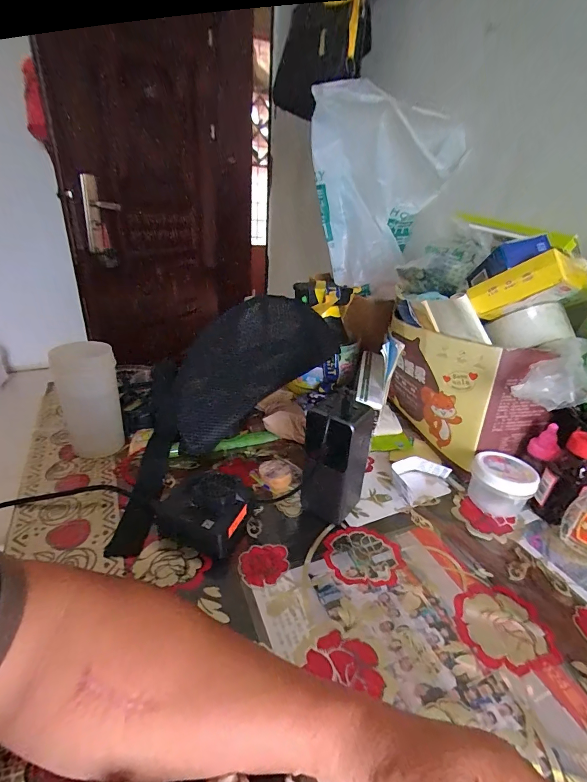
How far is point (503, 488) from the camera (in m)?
0.41
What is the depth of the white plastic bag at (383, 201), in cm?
66.4
